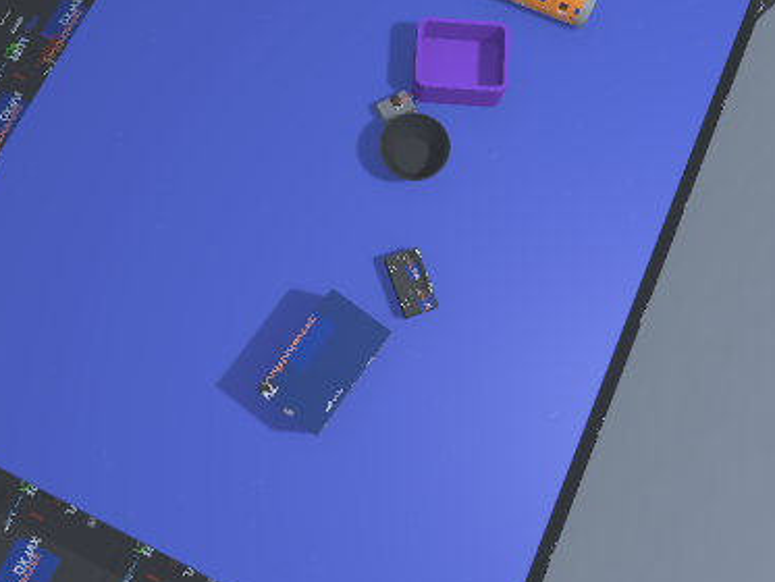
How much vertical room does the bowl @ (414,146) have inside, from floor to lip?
0.039 m
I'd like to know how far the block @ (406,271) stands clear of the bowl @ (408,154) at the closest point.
0.094 m
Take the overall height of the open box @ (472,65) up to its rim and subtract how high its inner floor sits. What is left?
0.050 m
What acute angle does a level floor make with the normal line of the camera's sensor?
80°
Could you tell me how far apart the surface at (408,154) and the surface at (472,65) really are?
0.177 m
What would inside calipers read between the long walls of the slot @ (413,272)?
0.024 m
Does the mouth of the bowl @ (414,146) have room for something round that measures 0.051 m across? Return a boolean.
true
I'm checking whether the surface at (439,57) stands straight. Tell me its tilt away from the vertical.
90°
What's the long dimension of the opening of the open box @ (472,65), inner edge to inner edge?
0.122 m
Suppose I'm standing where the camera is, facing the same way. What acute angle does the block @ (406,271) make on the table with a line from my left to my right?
70°
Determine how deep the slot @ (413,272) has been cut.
0.006 m
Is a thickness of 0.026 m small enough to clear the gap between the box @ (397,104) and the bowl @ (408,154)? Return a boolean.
false
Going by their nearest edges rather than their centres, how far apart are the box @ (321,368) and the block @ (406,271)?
0.035 m
